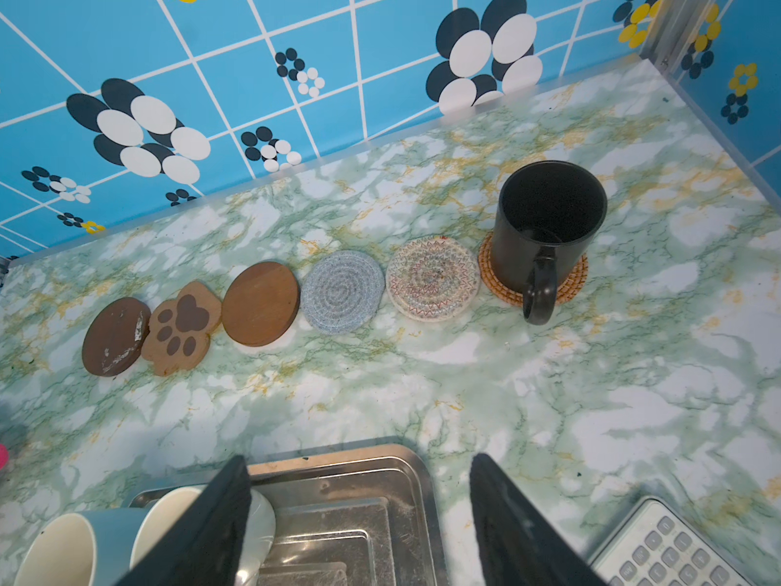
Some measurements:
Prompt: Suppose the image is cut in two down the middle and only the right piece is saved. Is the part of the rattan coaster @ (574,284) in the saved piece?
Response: yes

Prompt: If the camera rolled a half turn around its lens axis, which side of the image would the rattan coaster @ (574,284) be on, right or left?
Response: left

